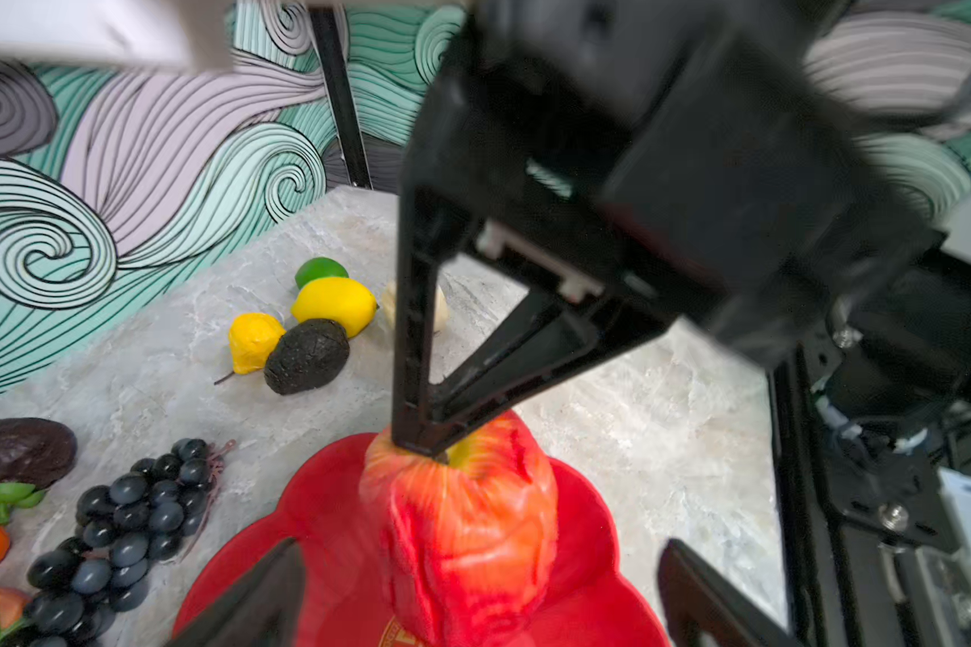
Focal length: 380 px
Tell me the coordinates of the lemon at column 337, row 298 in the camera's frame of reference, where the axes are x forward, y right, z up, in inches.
[15.8, -5.9, 1.4]
